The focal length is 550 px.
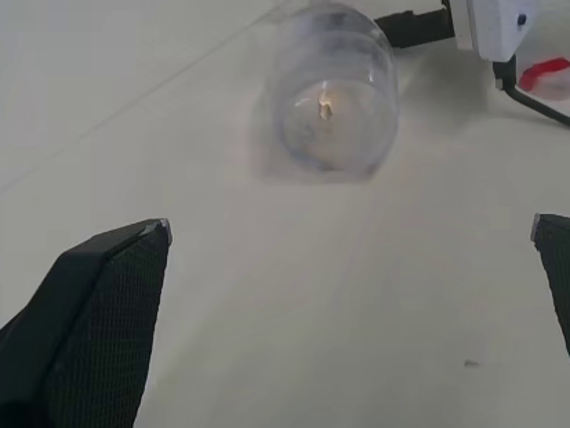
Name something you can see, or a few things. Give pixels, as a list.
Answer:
- fallen wine glass (329,107)

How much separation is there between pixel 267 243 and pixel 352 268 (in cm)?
4.1

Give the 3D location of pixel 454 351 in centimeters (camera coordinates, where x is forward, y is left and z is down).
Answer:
(21.4, -6.7, 5.4)

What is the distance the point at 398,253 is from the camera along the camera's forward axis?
253 mm

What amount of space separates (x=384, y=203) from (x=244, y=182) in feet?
0.239

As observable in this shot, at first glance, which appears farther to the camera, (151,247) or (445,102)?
(445,102)

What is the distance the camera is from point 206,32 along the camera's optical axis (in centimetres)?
39.9

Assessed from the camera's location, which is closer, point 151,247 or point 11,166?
point 151,247

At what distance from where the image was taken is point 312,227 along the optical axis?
26.4 cm

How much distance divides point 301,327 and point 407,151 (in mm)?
129

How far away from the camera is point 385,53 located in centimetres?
28.3

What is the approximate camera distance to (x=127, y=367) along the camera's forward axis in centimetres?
8.2

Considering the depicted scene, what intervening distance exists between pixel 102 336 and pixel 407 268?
19.0cm

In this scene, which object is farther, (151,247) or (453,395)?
(453,395)

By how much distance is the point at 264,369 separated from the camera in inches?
8.24

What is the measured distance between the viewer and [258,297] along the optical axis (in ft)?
0.767

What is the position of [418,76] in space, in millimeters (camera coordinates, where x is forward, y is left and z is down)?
(351, -88, -90)

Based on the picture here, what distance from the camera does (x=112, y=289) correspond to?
0.077m
